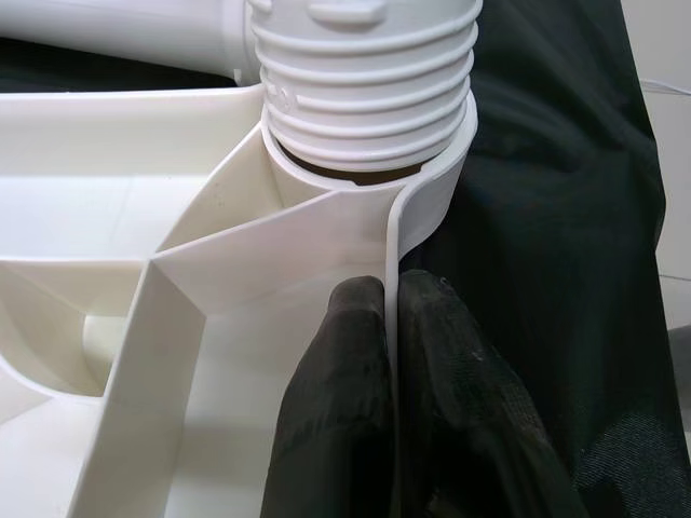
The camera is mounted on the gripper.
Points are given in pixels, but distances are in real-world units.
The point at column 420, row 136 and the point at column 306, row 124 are 25 mm apart.
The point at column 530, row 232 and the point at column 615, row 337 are 37 mm apart.
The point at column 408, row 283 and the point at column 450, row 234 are 55 mm apart.
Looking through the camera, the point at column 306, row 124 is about 97 mm away.
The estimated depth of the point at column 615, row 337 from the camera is 120 mm.
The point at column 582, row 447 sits 106 mm from the camera.
